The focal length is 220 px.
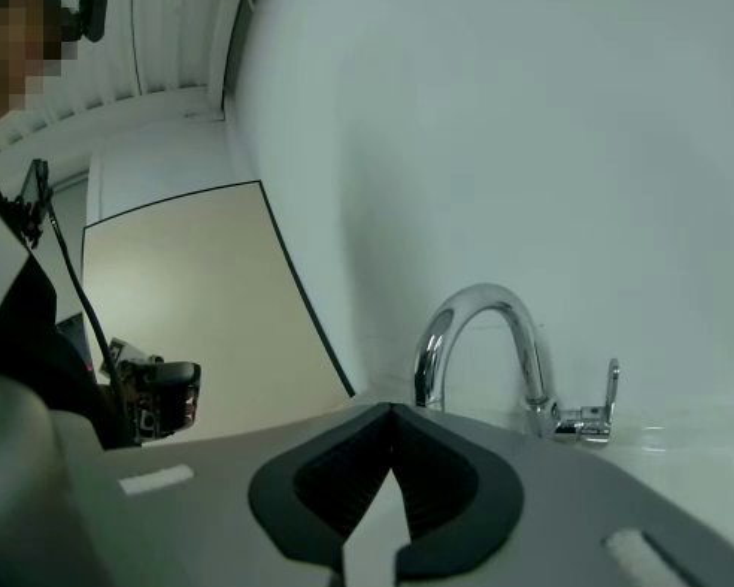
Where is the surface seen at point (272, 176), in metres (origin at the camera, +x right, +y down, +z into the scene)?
(-0.424, -0.505, 0.908)

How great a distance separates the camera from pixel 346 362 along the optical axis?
83.3 cm

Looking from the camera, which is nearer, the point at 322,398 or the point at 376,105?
the point at 376,105

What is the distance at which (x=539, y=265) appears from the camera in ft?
0.723

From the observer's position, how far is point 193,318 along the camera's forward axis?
756 mm

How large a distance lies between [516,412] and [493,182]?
35.0 cm

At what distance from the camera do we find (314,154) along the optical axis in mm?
567

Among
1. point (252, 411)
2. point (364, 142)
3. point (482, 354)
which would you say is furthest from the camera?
point (252, 411)

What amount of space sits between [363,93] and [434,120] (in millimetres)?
195

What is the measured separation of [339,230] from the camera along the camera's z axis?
57.0cm

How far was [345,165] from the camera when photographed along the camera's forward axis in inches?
18.41

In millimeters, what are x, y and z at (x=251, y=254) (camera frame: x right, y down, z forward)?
(-498, -164, 928)

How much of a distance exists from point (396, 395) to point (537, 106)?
2.039 ft

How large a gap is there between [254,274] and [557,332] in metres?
0.990

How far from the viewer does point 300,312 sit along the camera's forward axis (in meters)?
0.927

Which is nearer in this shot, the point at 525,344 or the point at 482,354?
the point at 525,344

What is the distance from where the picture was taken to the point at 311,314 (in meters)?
0.942

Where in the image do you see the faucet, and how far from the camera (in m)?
(528, 341), 0.187 m
